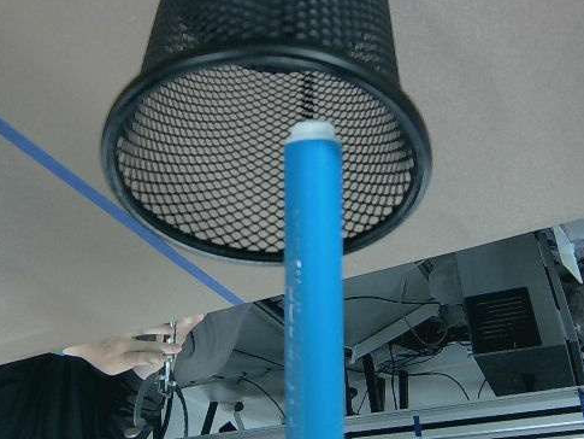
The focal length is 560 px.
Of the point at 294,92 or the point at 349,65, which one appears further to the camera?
the point at 294,92

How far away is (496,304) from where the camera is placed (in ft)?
4.856

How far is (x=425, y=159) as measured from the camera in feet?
0.487

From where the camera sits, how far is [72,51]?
0.238 m

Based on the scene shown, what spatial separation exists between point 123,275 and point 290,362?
29.0 cm

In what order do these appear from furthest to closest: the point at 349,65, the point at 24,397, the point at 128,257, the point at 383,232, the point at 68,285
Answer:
the point at 24,397, the point at 68,285, the point at 128,257, the point at 383,232, the point at 349,65

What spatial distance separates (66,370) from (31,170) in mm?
826

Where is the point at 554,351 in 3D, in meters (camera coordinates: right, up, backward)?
(0.634, -0.319, -1.384)

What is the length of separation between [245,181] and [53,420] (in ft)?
3.070

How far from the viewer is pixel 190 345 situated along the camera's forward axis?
1.101m

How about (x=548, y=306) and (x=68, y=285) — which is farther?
(x=548, y=306)

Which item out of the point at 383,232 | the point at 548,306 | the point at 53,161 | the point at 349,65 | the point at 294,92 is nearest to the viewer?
the point at 349,65

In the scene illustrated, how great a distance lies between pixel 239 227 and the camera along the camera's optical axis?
0.197 meters

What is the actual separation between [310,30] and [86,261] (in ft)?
0.978

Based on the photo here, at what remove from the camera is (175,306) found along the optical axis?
43.8cm

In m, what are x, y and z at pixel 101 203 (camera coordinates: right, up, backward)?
(-0.115, 0.010, -0.329)

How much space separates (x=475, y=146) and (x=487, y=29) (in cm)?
7.2

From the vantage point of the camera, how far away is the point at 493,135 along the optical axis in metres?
0.280

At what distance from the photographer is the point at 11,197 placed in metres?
0.326

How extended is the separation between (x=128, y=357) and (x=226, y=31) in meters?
0.800

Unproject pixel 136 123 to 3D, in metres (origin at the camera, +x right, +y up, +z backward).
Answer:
(-0.045, 0.028, -0.157)

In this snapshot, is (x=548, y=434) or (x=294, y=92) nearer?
(x=294, y=92)

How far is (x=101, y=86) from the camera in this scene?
10.02 inches
